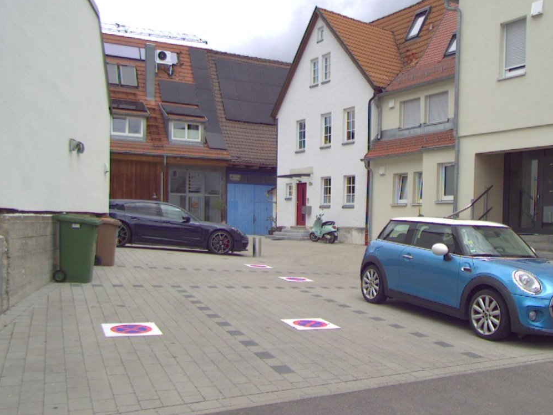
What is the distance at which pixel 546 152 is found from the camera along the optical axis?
44.8 feet

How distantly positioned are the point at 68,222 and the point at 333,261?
8139 mm

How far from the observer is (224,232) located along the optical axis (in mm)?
16460

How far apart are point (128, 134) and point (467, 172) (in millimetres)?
21717

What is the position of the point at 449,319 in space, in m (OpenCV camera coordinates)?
(2.37, 1.48, 7.31)

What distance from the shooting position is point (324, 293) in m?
9.03

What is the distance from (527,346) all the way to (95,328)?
189 inches

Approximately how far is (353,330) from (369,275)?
8.09 feet

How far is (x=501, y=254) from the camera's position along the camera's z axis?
22.6 ft

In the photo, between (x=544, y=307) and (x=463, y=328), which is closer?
(x=544, y=307)

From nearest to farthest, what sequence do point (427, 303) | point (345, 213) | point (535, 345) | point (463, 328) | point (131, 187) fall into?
point (535, 345), point (463, 328), point (427, 303), point (345, 213), point (131, 187)

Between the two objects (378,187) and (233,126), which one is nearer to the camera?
(378,187)

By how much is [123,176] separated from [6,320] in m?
25.6

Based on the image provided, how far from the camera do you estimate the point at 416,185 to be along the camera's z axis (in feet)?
63.7

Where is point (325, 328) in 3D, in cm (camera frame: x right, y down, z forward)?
(59, 141, 654)

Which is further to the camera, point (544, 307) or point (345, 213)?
point (345, 213)

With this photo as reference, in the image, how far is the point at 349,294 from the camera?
29.5ft

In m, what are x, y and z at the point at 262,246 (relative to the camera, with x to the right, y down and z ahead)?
(-0.48, 1.34, 19.62)

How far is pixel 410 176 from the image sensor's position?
63.5ft

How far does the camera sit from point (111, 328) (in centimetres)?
601

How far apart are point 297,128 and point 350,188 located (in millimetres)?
5069

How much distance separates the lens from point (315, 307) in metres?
7.80

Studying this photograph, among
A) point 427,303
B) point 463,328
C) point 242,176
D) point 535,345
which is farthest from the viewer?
point 242,176
